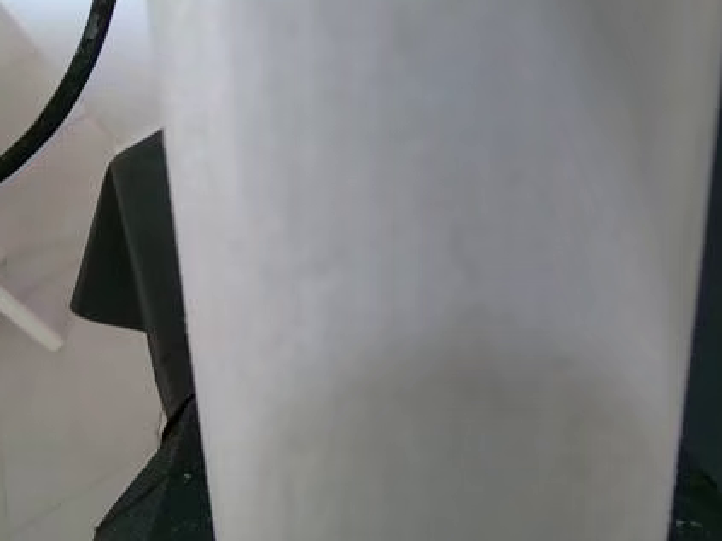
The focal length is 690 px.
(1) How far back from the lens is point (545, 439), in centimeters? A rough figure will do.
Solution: 5 cm
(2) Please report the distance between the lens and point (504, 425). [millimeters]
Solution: 50 mm
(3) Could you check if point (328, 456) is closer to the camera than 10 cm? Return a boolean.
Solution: True
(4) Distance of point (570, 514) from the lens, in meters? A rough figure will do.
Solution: 0.05 m
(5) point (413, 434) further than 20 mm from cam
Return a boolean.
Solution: True
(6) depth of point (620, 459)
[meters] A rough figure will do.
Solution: 0.05 m
